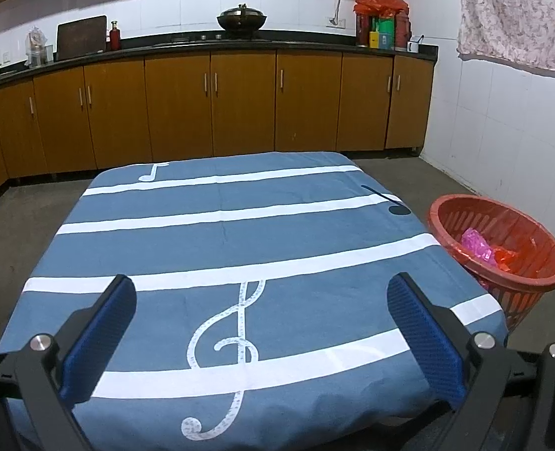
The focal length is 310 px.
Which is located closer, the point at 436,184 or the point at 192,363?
the point at 192,363

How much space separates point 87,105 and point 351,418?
1863 mm

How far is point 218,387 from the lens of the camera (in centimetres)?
21.7

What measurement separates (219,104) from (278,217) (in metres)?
1.395

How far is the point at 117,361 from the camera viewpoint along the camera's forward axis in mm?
223

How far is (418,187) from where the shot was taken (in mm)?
1699

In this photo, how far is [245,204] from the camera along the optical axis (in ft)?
1.559

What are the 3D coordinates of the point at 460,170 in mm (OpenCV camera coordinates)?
(1214, -334, 1746)

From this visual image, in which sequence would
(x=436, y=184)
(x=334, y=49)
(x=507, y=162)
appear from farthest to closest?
1. (x=436, y=184)
2. (x=334, y=49)
3. (x=507, y=162)

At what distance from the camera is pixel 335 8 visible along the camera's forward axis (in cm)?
188.7

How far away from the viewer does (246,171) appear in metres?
0.585

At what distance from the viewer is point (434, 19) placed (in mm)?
1585

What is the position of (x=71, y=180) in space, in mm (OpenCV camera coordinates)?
(-1352, -267, 1669)

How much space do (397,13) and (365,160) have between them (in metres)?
1.201

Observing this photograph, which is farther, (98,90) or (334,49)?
(334,49)

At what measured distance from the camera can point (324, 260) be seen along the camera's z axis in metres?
0.361

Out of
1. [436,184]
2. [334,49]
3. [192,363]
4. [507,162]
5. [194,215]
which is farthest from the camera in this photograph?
[436,184]

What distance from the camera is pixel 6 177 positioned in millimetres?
1442

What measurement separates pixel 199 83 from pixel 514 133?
5.867ft

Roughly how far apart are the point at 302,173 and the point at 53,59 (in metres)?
2.162

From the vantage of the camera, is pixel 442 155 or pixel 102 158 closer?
pixel 102 158

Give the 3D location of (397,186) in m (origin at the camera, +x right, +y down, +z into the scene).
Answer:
(0.710, -0.221, 1.706)

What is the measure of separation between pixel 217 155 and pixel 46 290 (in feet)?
5.230
